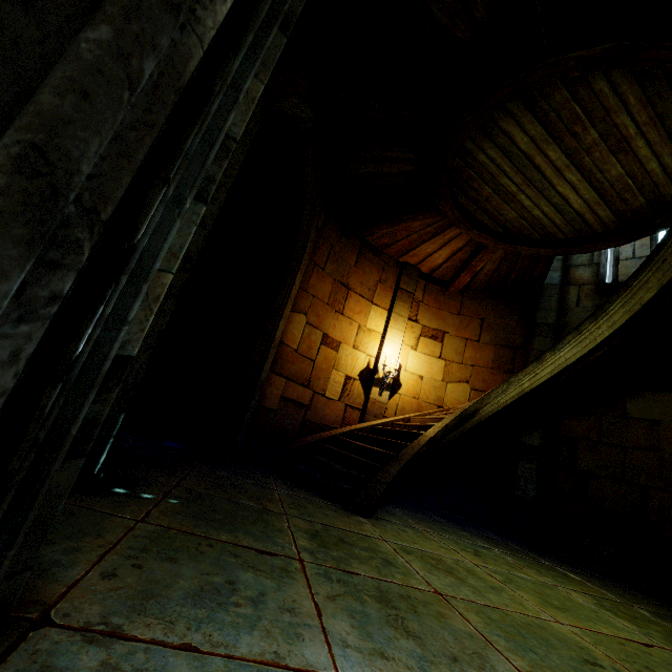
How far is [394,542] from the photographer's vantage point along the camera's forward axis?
12.1 ft

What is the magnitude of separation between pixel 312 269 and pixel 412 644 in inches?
247

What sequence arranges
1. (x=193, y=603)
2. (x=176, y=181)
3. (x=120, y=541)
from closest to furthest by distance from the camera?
(x=176, y=181)
(x=193, y=603)
(x=120, y=541)

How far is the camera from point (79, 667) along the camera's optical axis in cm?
104

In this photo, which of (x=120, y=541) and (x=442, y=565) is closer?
(x=120, y=541)

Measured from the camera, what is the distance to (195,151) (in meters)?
1.41

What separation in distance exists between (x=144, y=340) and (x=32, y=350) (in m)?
2.53

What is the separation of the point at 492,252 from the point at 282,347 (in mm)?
4676

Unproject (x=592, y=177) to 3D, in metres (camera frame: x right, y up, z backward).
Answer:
(3.74, 2.30, -4.90)

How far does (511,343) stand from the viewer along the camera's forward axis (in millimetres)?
8500

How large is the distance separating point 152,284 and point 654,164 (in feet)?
20.4

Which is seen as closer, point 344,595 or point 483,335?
point 344,595

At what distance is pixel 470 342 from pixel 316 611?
7.93m

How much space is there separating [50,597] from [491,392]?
19.1ft

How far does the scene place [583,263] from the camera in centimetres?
849

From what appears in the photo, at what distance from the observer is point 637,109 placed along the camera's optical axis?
3.94 m

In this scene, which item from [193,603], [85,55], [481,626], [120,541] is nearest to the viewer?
[85,55]

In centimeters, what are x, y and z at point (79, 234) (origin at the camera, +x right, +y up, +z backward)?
(-40, 16, -53)

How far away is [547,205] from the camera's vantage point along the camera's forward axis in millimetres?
5578

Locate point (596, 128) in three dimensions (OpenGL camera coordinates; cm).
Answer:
(331, 263, -426)

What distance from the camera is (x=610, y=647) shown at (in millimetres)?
2562

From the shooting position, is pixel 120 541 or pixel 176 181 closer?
pixel 176 181

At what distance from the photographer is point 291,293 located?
6.29 meters
